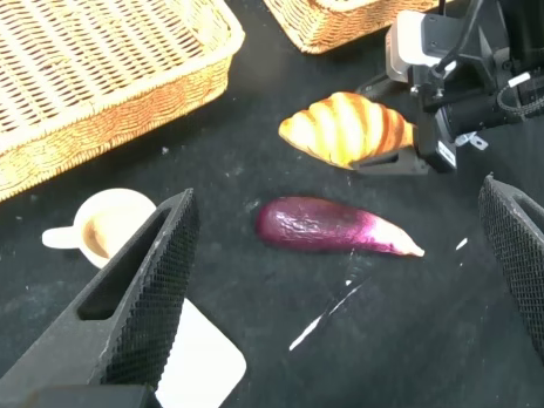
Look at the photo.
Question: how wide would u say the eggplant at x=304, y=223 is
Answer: 1.6 inches

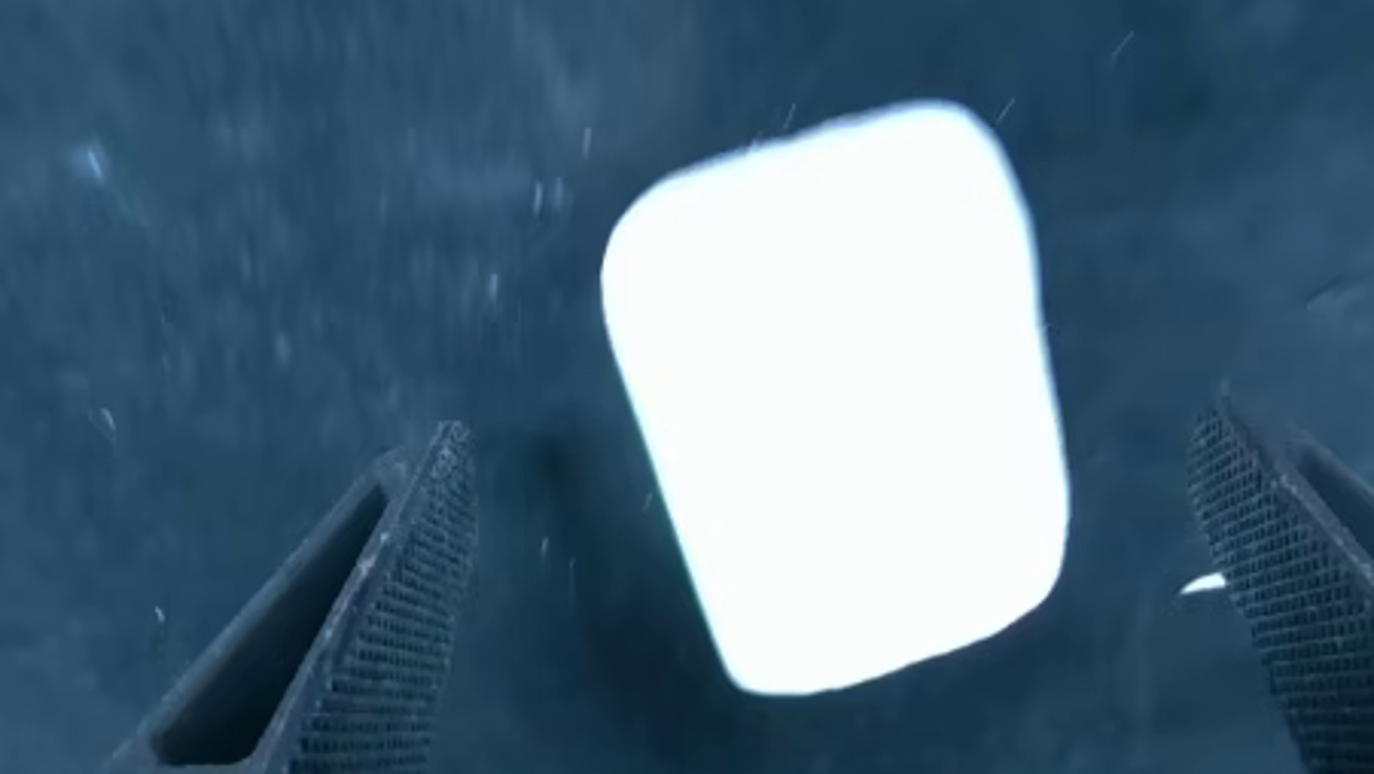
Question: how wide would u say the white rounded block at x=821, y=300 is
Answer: 2.4 inches

